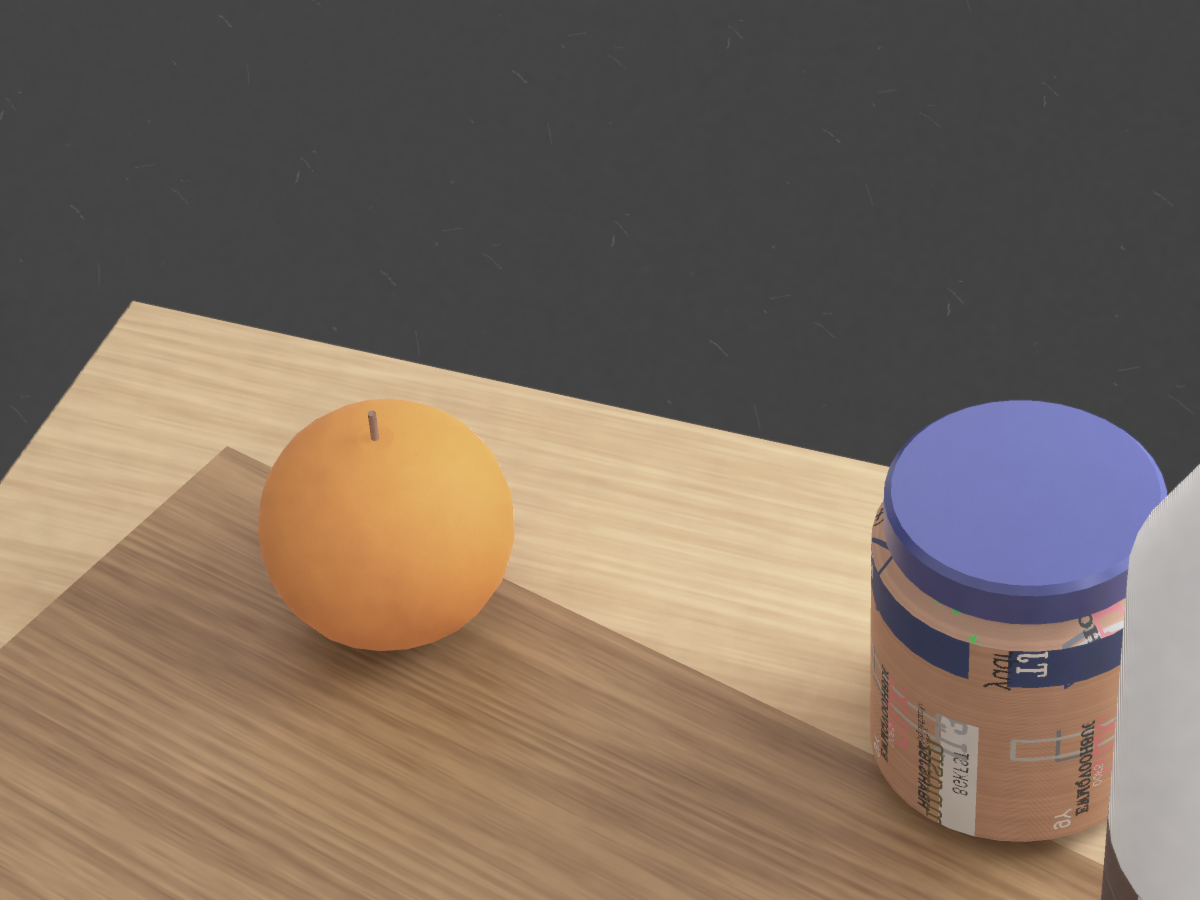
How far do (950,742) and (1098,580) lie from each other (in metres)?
0.07

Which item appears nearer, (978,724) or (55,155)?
(978,724)

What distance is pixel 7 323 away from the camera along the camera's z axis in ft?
8.32

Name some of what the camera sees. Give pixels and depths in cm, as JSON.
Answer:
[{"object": "jar", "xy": [1005, 615], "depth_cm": 89.2}]

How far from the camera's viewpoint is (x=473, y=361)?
2.48 metres

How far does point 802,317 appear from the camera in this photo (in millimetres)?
2494

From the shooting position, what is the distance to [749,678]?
1011 mm

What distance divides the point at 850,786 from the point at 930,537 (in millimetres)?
108

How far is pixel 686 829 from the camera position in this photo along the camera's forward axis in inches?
38.10

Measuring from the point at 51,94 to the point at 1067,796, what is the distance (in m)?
1.95

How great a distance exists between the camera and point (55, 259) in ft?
8.50

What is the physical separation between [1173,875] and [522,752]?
306mm

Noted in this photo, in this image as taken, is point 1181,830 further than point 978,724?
No

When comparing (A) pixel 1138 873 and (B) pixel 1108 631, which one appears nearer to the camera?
(A) pixel 1138 873

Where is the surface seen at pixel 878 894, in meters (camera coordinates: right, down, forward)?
(0.080, 0.128, 0.946)

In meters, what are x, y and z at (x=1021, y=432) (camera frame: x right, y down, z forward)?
(0.119, -0.005, 0.930)

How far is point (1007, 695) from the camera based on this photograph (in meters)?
0.91

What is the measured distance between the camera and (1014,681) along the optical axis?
0.90 metres
